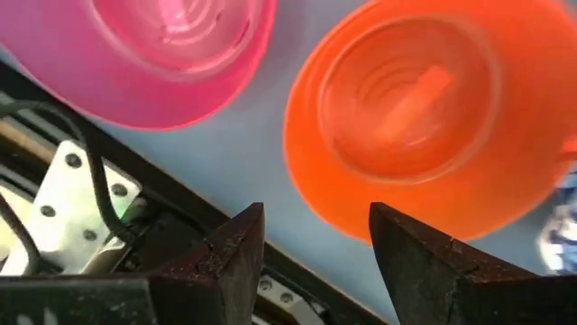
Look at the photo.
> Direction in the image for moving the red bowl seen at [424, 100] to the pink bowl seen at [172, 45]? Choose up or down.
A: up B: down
A: up
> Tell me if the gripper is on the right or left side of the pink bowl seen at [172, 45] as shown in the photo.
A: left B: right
B: right
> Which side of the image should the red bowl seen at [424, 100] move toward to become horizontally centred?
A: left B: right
A: left
